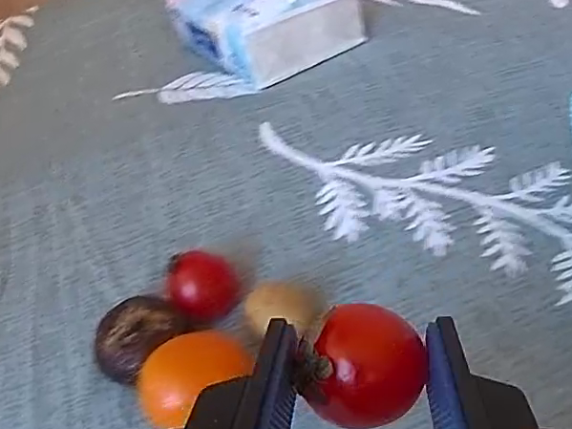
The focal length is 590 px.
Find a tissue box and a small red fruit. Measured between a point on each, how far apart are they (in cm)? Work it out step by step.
Tissue box: pixel (263, 19), depth ≈ 35.4 cm
Small red fruit: pixel (202, 284), depth ≈ 22.8 cm
Difference across the image ≈ 14.3 cm
Depth difference = 35.4 - 22.8 = 12.6 cm
Total distance = √(difference across the image² + depth difference²) = √(14.3² + 12.6²) = 19.1 cm
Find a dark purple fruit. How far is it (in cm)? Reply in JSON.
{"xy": [131, 336], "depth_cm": 20.6}
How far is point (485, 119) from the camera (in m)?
0.326
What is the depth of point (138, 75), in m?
0.412
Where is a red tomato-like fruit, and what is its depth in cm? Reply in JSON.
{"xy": [370, 365], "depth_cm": 11.1}
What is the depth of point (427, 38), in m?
0.404
